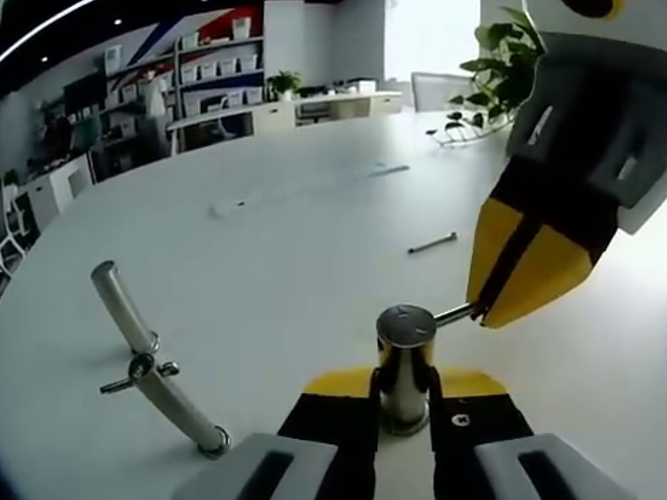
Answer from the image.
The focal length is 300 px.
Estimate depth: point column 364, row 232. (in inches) 11.0 in
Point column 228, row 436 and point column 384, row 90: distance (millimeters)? 4580 mm
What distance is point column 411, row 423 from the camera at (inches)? 4.5 in
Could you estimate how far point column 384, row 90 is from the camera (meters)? 3.943 m
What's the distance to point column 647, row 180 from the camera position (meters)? 0.057 m
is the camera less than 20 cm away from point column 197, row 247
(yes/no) no
